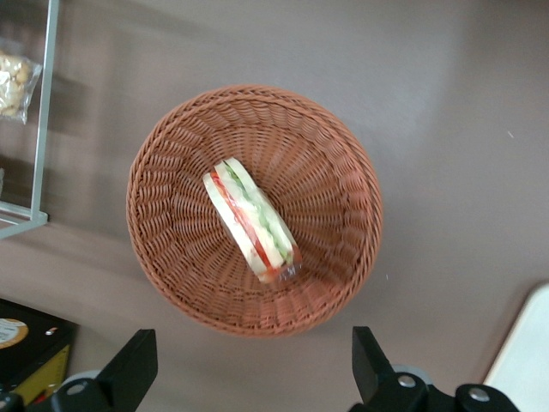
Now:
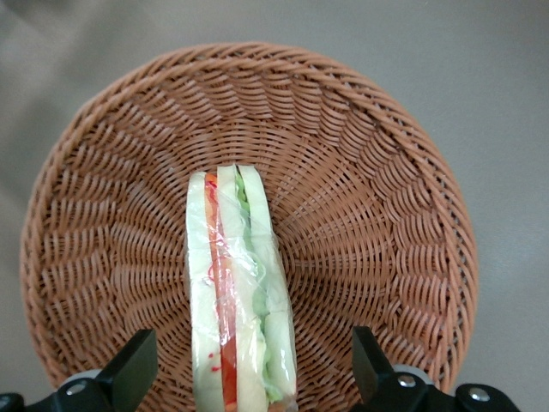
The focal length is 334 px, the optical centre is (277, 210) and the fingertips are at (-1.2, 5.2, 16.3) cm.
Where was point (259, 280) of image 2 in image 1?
[259, 211]
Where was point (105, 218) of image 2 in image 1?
[166, 195]
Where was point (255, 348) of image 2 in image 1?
[268, 239]
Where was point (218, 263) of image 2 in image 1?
[237, 213]
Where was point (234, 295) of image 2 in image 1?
[250, 223]
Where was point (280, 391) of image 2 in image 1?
[285, 251]
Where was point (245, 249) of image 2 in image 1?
[247, 201]
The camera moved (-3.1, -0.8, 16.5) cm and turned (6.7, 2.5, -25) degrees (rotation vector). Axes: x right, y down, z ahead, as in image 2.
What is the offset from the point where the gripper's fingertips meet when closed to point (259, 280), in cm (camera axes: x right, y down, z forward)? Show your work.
Same point in image 1: (259, 211)
Lens distortion: small
Corrected for the turn = (259, 211) rotated by (-6.7, -2.5, 25) degrees = (237, 238)
Shift in y = 238 - 280 = -42 px
Pixels from centre = 238 - 210 = 28 px
Depth = (focal length * move down - pixels from centre * move ahead) / shift = (334 * (-0.8) - 28 * 16.5) / (-42) = (-267.2 - 462) / (-42) = -729.2 / (-42) = 17.4 cm
Right of the camera = (x - centre x) * depth / focal length = (259 - 277) * 17.4 / 334 = -0.9 cm
Down from the camera = (y - centre y) * depth / focal length = (280 - 210) * 17.4 / 334 = 3.6 cm
Offset = (right, down, depth) - fingertips = (-0.9, 3.6, 17.4) - (-1.2, 5.2, 16.3) = (0.3, -1.6, 1.1) cm
Between the fingers? maybe
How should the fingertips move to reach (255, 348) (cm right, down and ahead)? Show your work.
Same point in image 1: (268, 239)
Lens distortion: small
Corrected for the turn = (268, 239) rotated by (-6.7, -2.5, 25) degrees = (233, 268)
Shift in y = 268 - 348 = -80 px
Pixels from centre = 268 - 210 = 58 px
Depth = (focal length * move down - pixels from centre * move ahead) / shift = (334 * (-0.8) - 58 * 16.5) / (-80) = (-267.2 - 957) / (-80) = -1224.2 / (-80) = 15.3 cm
Right of the camera = (x - centre x) * depth / focal length = (255 - 277) * 15.3 / 334 = -1.0 cm
Down from the camera = (y - centre y) * depth / focal length = (348 - 210) * 15.3 / 334 = 6.3 cm
Offset = (right, down, depth) - fingertips = (-1.0, 6.3, 15.3) - (-1.2, 5.2, 16.3) = (0.2, 1.1, -1.0) cm
Between the fingers? yes
